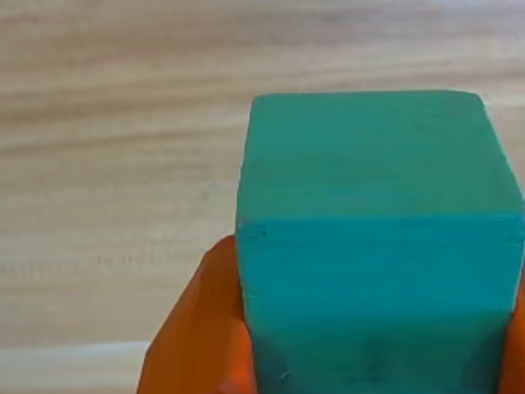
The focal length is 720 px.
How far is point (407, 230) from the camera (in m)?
0.098
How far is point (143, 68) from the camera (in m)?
0.214
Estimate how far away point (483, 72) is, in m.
0.213
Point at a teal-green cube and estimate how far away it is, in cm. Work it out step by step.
Pixel: (378, 243)
Edges: (237, 253), (524, 253)
Span in the image = 524 - 237 = 287 px
True span: about 4.0 cm
Depth = focal length * true span / span in the image = 720 * 4.0 / 287 = 10.0 cm
